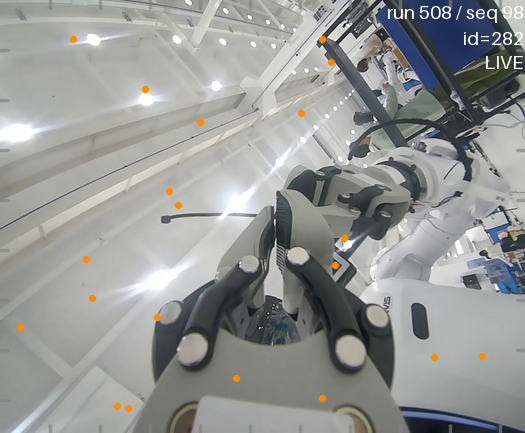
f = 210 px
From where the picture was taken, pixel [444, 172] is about 255 mm away.
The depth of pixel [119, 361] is 3343 mm.
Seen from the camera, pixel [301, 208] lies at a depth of 109 mm.
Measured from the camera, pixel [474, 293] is 344 mm away.
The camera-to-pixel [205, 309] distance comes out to 73 mm.
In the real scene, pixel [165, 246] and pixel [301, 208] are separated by 4582 mm, point to point.
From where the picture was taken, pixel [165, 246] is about 4233 mm away.
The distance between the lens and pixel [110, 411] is 2949 mm.
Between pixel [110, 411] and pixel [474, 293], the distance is 4588 mm.
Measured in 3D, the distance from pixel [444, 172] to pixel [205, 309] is 325 mm.
